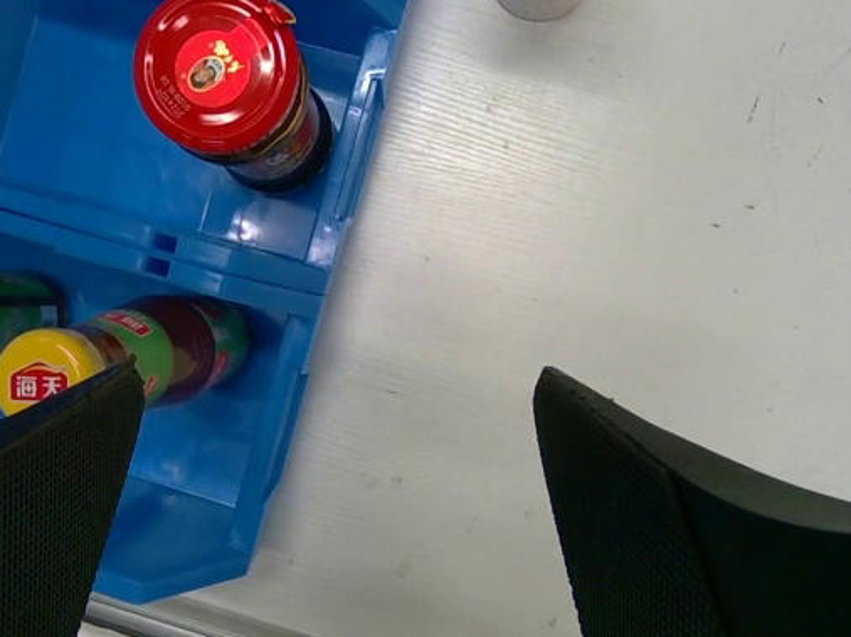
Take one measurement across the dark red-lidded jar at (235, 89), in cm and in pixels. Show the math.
Real span ≈ 6.4 cm
Edge pixels: (151, 120), (305, 64)
Span in pixels = √((305 − 151)² + (120 − 64)²) = 164 px
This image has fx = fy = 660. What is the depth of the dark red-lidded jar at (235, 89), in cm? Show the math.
Distance from the camera = focal length × real span / span in pixels = 660 × 6.4 / 164 = 25.8 cm
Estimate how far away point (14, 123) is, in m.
0.40
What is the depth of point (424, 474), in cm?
39.0
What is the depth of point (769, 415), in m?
0.37
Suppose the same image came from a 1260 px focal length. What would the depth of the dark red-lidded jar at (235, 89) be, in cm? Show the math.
Distance from the camera = focal length × real span / span in pixels = 1260 × 6.4 / 164 = 49.2 cm
